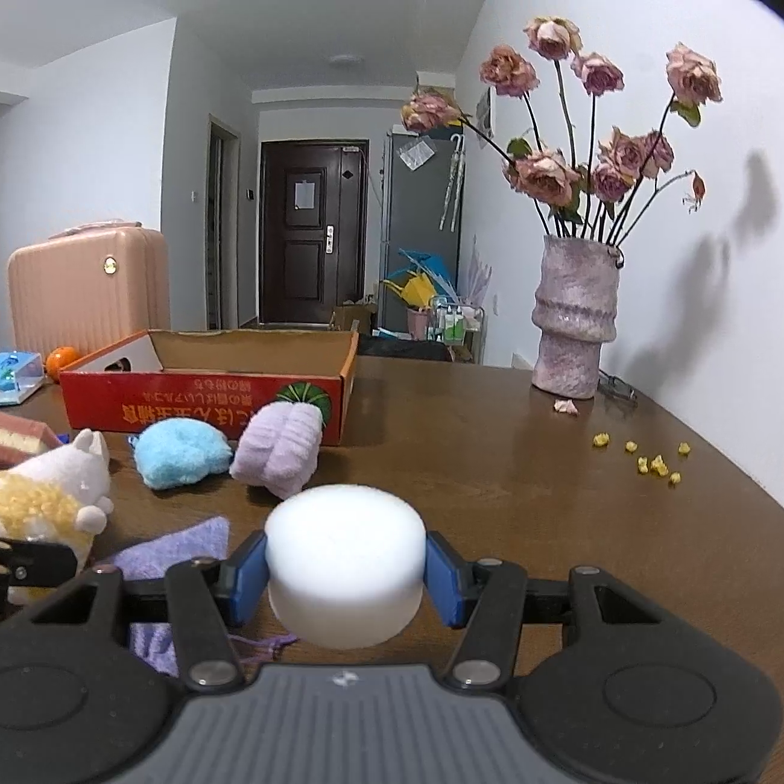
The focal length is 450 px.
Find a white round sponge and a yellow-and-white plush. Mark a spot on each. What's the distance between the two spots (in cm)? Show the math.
White round sponge: at (344, 548), depth ≈ 12.6 cm
Yellow-and-white plush: at (52, 496), depth ≈ 16.1 cm
Difference in the image plane ≈ 12.6 cm
Depth difference = 16.1 − 12.6 = 3.5 cm
Straight-line distance = √(difference in the image plane² + depth difference²) = √(12.6² + 3.5²) = 13.1 cm
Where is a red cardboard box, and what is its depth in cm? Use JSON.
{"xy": [216, 379], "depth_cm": 41.2}
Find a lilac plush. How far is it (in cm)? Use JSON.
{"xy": [277, 456], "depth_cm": 32.3}
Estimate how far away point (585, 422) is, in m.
0.53
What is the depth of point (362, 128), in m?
3.89
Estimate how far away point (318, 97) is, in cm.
359.5
